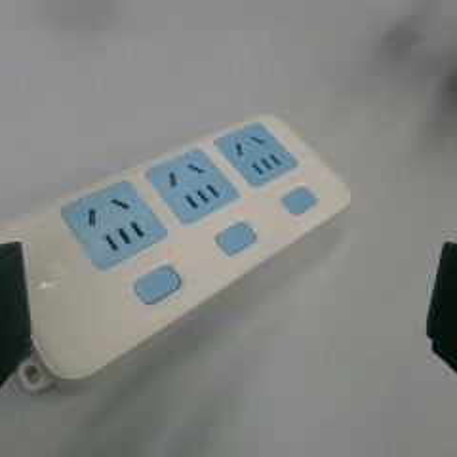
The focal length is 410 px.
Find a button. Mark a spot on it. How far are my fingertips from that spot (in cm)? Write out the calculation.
Where the fingertips would meet: at (225, 256), depth ≈ 11.4 cm
Button: at (160, 280), depth ≈ 16.8 cm
Forward = object depth − fingertip depth = 16.8 − 11.4 = 5.4 cm
Right of the fingertips ≈ -2.2 cm
Down from the fingertips ≈ 1.4 cm
Distance = √(forward² + right² + down²) = √(5.4² + (-2.2)² + 1.4²) = 6.0 cm
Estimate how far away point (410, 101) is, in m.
0.32
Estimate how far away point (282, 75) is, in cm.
30.0
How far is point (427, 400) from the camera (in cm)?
19.5
